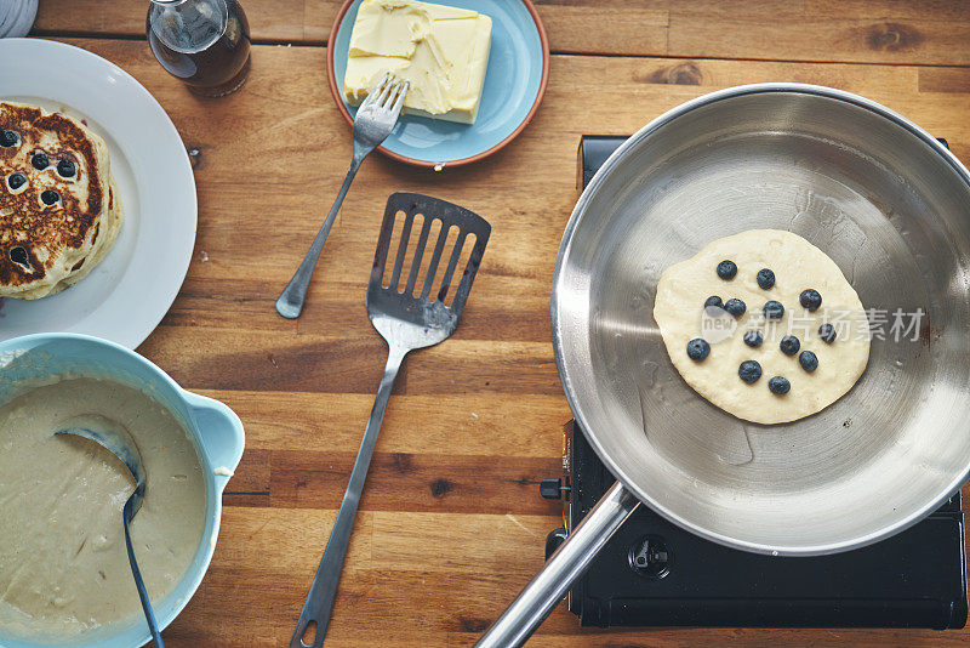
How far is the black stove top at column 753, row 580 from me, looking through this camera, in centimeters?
I'd estimate 65.8 cm.
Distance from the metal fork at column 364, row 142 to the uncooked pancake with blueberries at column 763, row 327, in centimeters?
My estimate is 32.2 cm.
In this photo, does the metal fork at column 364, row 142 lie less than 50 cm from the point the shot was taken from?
no
